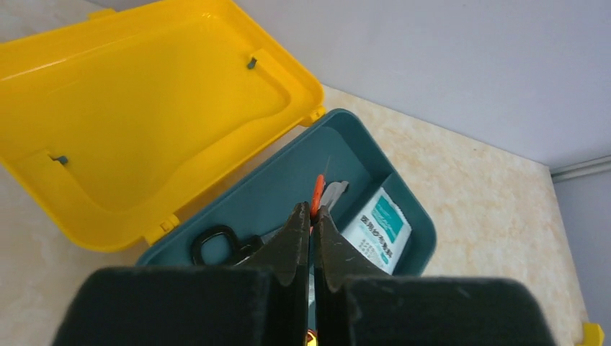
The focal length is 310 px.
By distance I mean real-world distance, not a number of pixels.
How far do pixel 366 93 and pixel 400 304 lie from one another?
463 mm

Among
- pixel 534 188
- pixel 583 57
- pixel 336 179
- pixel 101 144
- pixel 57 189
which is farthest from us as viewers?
pixel 534 188

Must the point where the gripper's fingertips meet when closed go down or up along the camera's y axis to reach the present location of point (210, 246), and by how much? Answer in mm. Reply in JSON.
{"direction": "down", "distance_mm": 29}

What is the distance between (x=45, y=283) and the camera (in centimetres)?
23.6

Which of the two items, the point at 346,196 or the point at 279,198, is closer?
the point at 279,198

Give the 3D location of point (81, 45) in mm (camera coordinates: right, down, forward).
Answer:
(-166, -92, 223)

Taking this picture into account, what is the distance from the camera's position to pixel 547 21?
0.33 meters

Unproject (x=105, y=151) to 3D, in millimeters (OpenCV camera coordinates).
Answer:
(-140, -15, 211)

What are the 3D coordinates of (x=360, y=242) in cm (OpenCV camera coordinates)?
(4.0, 5.5, 24.7)

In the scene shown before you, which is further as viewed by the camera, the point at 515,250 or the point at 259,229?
the point at 515,250

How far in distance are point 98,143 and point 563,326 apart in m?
0.81

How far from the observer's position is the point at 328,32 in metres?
0.35

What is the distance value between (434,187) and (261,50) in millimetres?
359

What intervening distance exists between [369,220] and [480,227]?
1.262ft

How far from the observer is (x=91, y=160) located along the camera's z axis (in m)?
0.20

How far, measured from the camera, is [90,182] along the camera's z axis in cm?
19.8

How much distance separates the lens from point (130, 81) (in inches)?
9.38

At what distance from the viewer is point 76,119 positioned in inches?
8.29

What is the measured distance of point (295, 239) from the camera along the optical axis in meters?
0.10

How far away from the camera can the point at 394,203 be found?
29.3 cm

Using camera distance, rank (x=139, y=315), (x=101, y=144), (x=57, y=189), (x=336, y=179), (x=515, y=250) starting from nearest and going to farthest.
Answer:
(x=139, y=315) < (x=57, y=189) < (x=101, y=144) < (x=336, y=179) < (x=515, y=250)

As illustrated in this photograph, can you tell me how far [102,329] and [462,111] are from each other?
57.4 centimetres

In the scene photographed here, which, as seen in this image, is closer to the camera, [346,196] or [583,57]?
[346,196]

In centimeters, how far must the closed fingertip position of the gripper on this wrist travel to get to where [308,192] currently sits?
10.8

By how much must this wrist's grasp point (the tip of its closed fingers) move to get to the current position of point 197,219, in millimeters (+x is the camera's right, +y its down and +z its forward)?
(-68, 9, 38)

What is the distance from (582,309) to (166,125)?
2.849ft

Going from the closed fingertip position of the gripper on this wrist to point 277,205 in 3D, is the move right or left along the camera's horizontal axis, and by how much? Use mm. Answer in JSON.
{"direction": "left", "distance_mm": 26}
